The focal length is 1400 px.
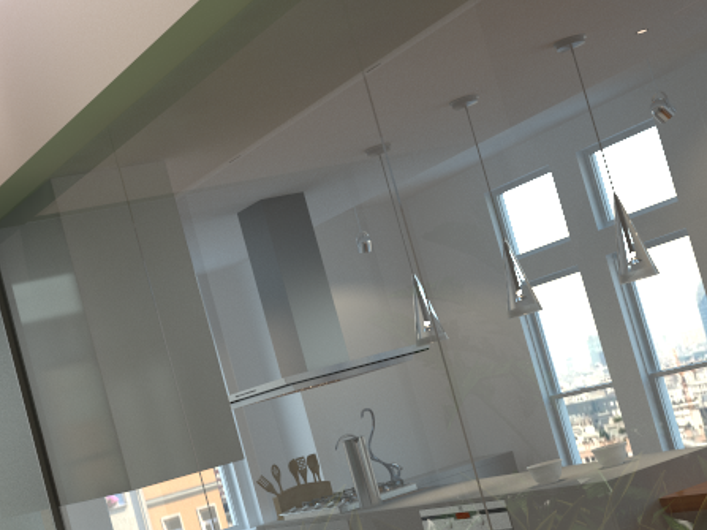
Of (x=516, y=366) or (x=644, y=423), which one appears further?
(x=516, y=366)

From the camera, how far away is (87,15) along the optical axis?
3.42 meters

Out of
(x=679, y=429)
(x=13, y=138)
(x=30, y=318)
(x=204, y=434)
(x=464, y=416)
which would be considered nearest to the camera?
(x=679, y=429)

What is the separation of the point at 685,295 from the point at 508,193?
414mm

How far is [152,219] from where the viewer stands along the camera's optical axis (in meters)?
3.66

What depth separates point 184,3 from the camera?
3.01m

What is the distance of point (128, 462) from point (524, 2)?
2219mm

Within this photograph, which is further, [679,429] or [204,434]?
[204,434]

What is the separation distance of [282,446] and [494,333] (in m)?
0.89

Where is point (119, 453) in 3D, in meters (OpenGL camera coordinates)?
(-0.70, -0.56, -4.13)

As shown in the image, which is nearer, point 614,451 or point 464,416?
point 614,451

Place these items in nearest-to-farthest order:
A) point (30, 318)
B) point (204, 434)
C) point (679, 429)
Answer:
point (679, 429) → point (204, 434) → point (30, 318)

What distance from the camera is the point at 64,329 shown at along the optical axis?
4328mm

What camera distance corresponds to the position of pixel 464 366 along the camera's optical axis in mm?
2663

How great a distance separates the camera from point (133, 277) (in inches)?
151

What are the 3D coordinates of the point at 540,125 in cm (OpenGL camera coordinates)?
(31, 23, -238)

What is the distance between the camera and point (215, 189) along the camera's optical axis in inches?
132

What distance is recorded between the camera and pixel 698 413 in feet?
7.20

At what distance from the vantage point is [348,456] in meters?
3.06

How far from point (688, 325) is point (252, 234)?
130cm

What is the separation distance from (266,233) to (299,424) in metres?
0.45

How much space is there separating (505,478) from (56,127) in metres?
1.71

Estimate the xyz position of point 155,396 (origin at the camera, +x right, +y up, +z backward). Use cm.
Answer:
(-55, -36, -384)
